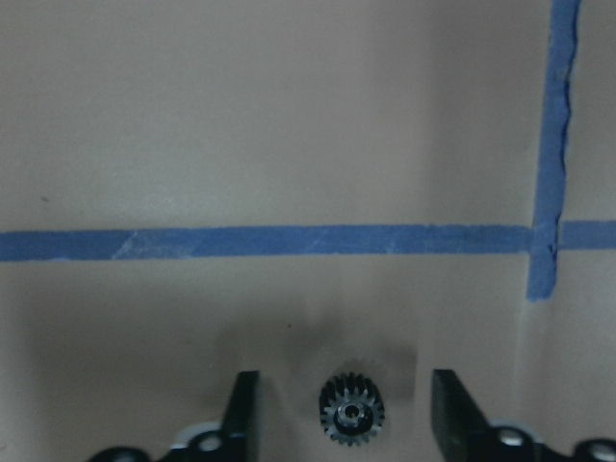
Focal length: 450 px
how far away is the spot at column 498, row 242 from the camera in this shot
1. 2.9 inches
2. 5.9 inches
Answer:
2. 5.9 inches
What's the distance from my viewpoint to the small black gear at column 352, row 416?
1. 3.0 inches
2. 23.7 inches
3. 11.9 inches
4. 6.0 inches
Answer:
4. 6.0 inches
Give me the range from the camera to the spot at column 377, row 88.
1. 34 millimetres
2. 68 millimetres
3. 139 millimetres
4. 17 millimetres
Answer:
3. 139 millimetres
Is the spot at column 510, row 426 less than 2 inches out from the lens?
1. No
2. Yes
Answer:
1. No
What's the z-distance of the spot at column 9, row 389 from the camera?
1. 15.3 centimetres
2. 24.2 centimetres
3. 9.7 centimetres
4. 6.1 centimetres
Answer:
1. 15.3 centimetres
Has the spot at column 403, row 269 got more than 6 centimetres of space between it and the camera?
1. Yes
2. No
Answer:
1. Yes
